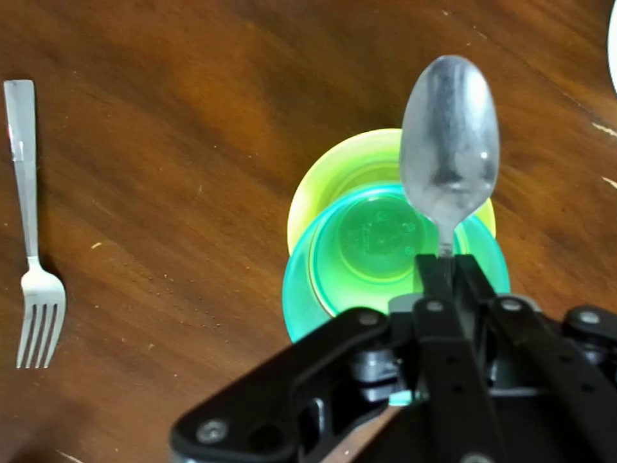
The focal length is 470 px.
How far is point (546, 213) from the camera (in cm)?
31.7
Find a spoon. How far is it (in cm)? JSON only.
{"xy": [450, 137], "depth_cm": 15.9}
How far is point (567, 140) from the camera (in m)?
0.310
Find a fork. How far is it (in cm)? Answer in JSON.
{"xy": [27, 206], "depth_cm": 31.0}
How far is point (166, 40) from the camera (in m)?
0.298
